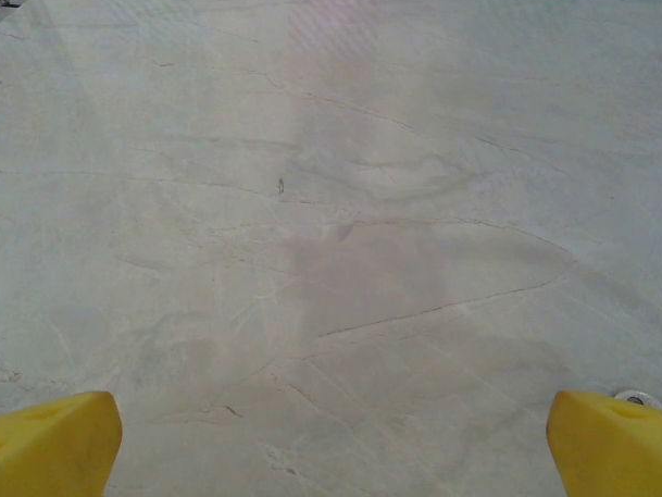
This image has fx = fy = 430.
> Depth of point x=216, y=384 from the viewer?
approximately 14.7 cm
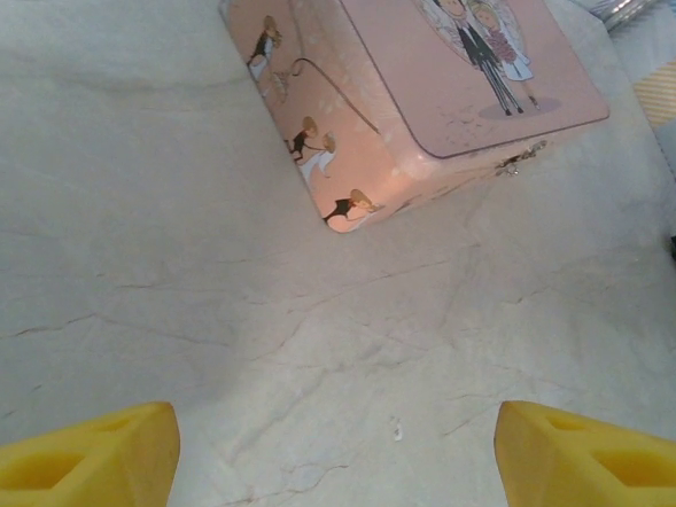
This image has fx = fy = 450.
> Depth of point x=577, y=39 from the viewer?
approximately 64.6 cm
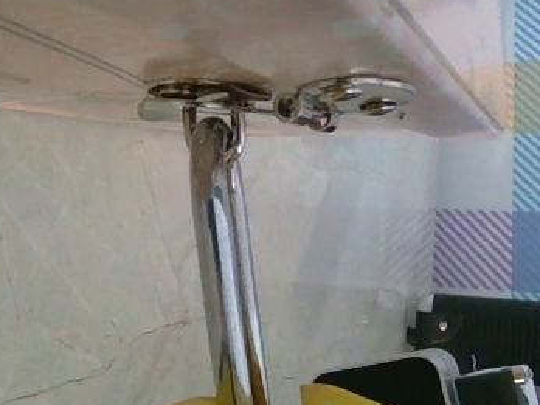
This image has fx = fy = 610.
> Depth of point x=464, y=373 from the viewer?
approximately 47.0 cm
